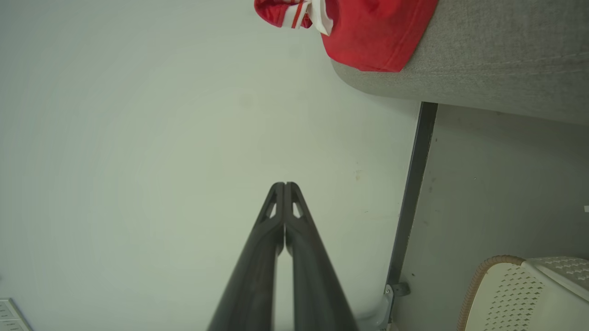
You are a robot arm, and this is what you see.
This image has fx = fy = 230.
Q1. In terms of distance to the camera, which is greater: the surface at column 322, row 14 or the surface at column 378, row 124? Format: JSON
A1. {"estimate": "surface at column 378, row 124"}

Q2. I'm trying to figure out if the surface at column 186, row 54 or the surface at column 473, row 55 is closer to the camera. Which? Format: JSON
A2. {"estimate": "surface at column 473, row 55"}

Q3. If I drew a straight line from the surface at column 322, row 14 to the surface at column 378, row 124, how long would it be? [centimeters] Format: JSON
A3. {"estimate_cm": 44.2}

Q4. Give me the depth of the surface at column 492, row 122. [centimeters] Format: JSON
A4. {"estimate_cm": 46.3}

Q5. How far does the surface at column 251, row 190 lie from the point of view of this shot? [centimeters] Format: JSON
A5. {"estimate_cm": 61.9}

